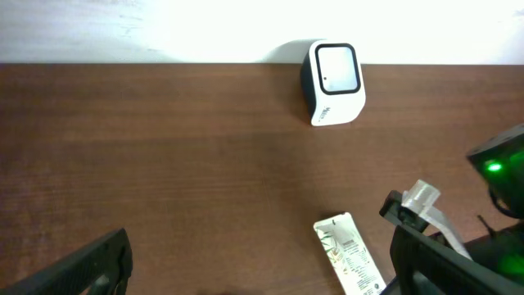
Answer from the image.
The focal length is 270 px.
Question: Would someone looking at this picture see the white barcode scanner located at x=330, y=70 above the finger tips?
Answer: Yes

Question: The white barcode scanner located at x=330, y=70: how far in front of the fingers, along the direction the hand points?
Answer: 385 millimeters

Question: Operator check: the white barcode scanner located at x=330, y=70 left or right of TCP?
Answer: Right

